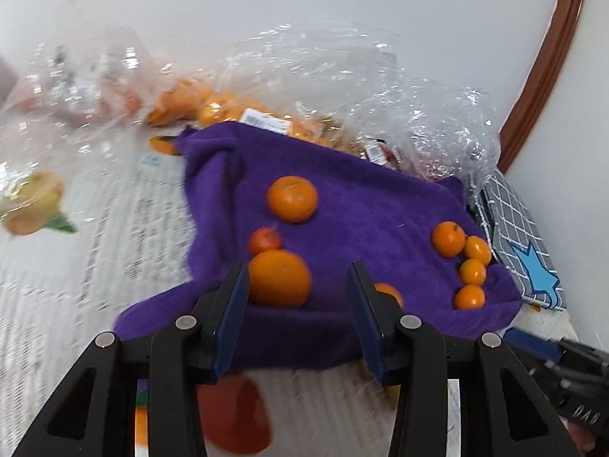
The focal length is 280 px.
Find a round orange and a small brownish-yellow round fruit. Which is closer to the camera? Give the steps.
Round orange: pixel (291, 196), depth ≈ 22.6 cm
Small brownish-yellow round fruit: pixel (473, 272), depth ≈ 25.0 cm
Depths: 22.6 < 25.0
Closer to the camera: round orange
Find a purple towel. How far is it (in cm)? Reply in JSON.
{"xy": [376, 215], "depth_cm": 30.4}
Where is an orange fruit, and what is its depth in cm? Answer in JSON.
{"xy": [447, 236], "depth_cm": 28.1}
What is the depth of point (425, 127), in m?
0.407
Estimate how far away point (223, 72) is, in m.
0.319
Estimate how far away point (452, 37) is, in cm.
41.4
